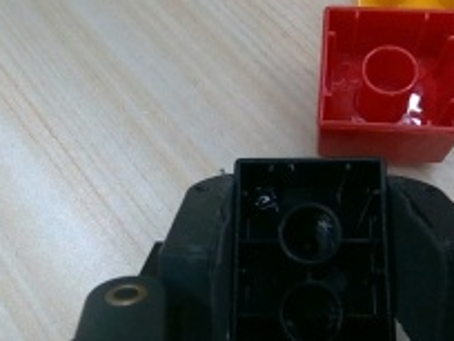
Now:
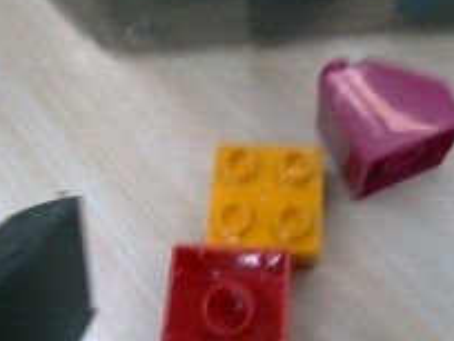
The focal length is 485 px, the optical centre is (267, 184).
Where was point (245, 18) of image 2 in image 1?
out of view
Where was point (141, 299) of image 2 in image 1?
[268, 95]
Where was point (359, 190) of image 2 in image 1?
out of view
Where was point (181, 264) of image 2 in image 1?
[334, 27]
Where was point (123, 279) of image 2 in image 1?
[246, 76]
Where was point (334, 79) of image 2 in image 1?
out of view
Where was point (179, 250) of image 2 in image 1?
[331, 12]
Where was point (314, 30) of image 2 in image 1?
out of view
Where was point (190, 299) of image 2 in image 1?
[345, 63]
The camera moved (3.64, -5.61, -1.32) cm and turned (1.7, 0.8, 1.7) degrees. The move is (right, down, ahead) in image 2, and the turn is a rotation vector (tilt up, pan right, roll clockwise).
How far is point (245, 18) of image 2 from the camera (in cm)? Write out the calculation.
In image 1: out of view, so can't triangulate
Depth by eye ≈ 16.0 cm
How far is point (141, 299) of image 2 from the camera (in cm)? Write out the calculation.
In image 1: (268, 95)
Lens distortion: small
With the camera's turn undone = (268, 95) rotated by (-1.7, -0.8, -1.7) degrees = (259, 110)
Parallax in y = 110 − 299 = -189 px
Pixels from centre = 110 − 184 = -74 px
Depth = (focal length × move down − pixels from centre × move ahead) / parallax = (485 × (-5.61) − (-74) × (-1.32)) / (-189) = (-2720.85 − 97.68) / (-189) = -2818.53 / (-189) = 14.9 cm
